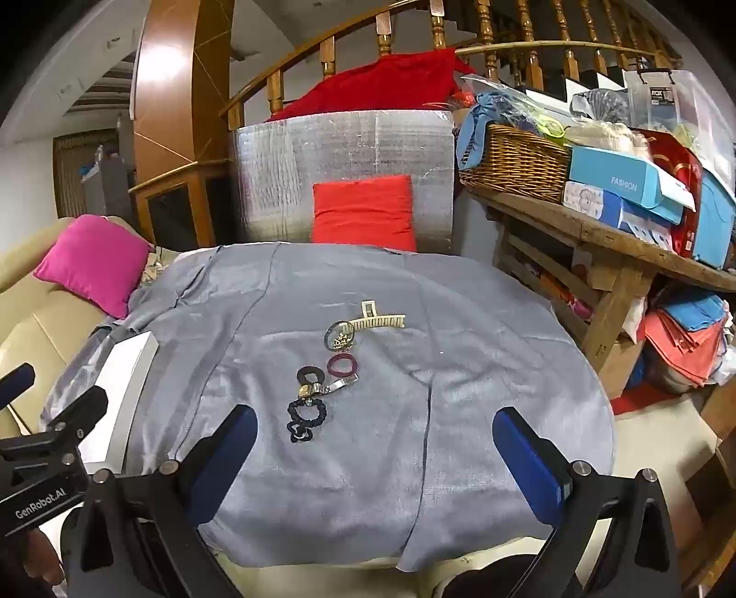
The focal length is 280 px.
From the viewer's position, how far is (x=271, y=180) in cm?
109.9

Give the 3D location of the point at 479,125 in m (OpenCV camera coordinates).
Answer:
(0.317, -0.589, 0.646)

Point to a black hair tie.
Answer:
(309, 375)

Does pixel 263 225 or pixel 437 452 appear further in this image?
pixel 263 225

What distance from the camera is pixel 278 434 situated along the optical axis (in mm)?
355

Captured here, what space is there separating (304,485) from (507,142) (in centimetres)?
93.5

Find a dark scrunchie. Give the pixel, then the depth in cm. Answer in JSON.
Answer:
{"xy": [304, 416], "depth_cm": 38.1}

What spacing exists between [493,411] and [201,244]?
4.100 ft

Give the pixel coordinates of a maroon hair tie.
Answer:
(343,364)

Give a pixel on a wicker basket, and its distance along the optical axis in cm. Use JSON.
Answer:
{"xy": [515, 163], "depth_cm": 66.2}

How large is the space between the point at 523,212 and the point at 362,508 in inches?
30.22

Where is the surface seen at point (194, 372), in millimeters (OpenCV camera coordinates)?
(-339, 92, 455)

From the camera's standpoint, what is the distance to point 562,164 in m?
0.60

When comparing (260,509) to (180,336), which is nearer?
(260,509)

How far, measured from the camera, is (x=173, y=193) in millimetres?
904

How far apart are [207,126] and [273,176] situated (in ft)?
1.41

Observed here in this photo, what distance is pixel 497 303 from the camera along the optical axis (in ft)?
2.10

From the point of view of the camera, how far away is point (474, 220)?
119.1 cm

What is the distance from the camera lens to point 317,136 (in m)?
0.99

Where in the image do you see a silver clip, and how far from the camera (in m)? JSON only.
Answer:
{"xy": [338, 385], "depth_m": 0.424}

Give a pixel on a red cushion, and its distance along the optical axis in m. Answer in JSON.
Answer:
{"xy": [364, 212], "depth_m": 1.047}

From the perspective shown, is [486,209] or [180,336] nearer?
[180,336]

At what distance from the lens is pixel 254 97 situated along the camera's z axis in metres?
0.97
